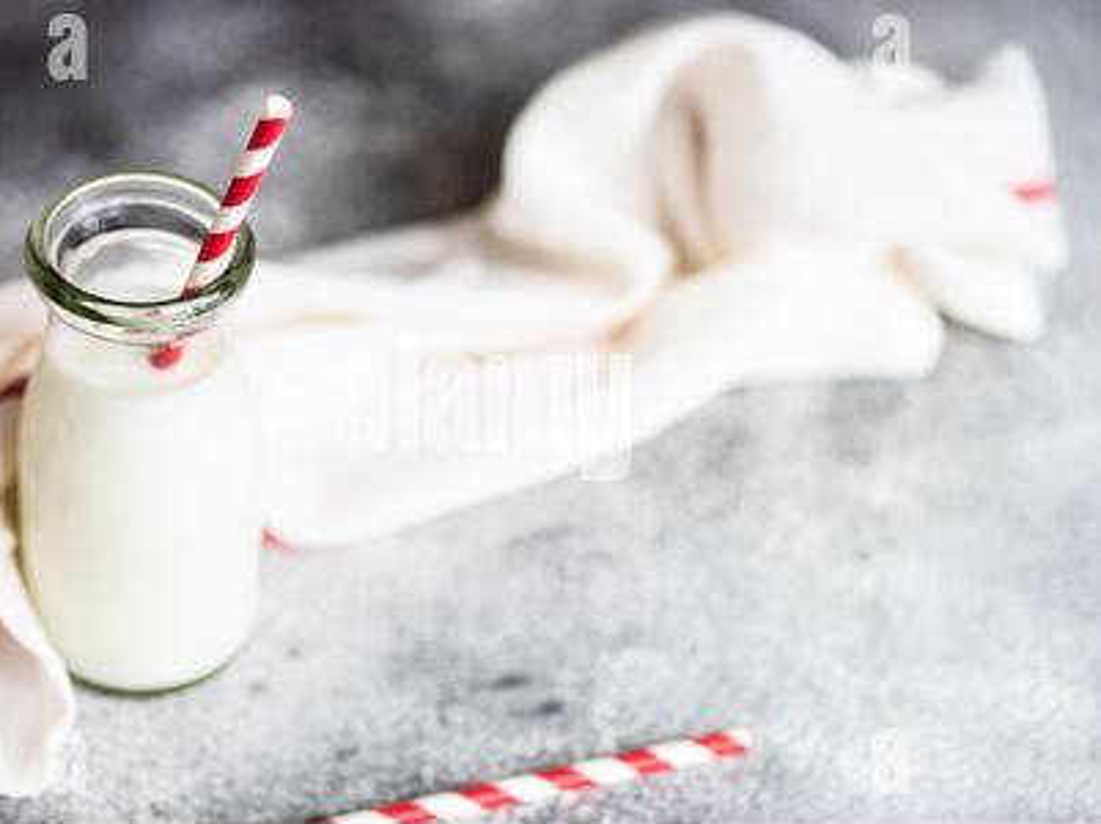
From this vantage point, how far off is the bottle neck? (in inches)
around 27.0 in
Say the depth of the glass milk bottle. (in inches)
around 26.9 in
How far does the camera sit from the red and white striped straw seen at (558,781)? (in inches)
around 28.9 in
